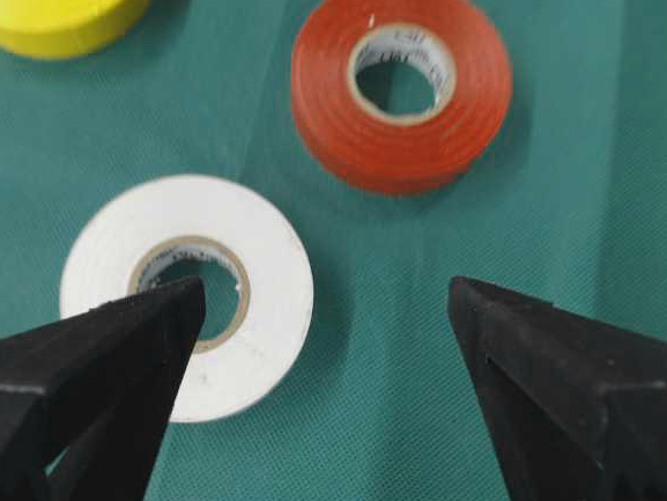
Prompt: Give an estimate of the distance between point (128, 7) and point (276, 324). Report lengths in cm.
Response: Approx. 12.4 centimetres.

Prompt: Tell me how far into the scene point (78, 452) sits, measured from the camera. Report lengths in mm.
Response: Approx. 120 millimetres.

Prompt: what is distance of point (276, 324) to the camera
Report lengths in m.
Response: Approx. 0.226 metres.

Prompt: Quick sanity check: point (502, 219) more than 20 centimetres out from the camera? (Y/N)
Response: Y.

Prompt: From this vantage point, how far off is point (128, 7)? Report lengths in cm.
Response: Approx. 26.1 centimetres.

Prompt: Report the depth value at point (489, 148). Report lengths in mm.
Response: Approx. 267 millimetres.

